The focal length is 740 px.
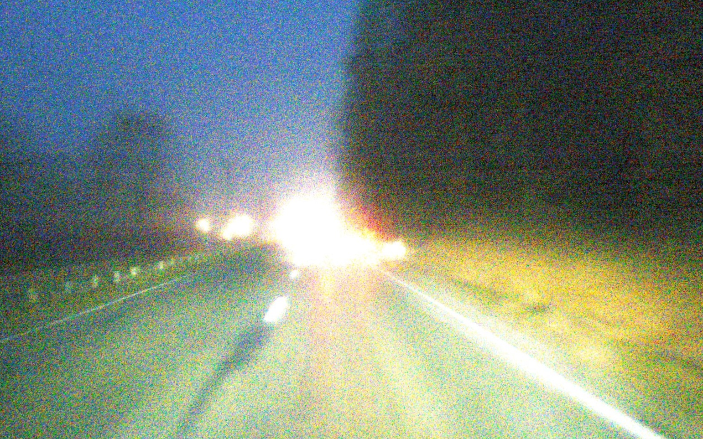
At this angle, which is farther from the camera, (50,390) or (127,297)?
(127,297)

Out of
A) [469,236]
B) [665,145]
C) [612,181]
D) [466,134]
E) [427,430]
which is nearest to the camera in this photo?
[427,430]

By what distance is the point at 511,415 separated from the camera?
6.58 metres

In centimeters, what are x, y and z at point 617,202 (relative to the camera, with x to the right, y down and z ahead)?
(680, -41, 1872)

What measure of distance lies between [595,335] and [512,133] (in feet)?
56.4

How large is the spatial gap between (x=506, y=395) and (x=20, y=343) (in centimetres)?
736

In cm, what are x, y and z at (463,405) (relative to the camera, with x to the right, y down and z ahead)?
(108, 170, 703)

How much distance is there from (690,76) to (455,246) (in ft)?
57.5

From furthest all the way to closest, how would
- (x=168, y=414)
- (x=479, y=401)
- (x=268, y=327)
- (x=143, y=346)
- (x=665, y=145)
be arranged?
1. (x=665, y=145)
2. (x=268, y=327)
3. (x=143, y=346)
4. (x=479, y=401)
5. (x=168, y=414)

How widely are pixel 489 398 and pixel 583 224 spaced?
13629mm

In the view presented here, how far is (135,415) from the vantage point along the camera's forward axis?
6560mm

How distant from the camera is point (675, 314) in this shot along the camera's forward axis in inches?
397

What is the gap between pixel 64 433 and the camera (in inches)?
238

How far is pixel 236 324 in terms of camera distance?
13040 millimetres

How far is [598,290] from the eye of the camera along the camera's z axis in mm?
13263

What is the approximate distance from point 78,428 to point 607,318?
27.0 feet

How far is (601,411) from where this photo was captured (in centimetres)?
677

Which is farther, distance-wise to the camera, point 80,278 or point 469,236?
point 469,236

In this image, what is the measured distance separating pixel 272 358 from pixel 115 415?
10.1ft

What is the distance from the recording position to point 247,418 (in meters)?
6.61

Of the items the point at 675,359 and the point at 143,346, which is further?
the point at 143,346

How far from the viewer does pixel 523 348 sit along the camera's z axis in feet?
32.6

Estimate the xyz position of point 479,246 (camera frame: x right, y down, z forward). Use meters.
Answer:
(5.03, 1.02, 28.77)
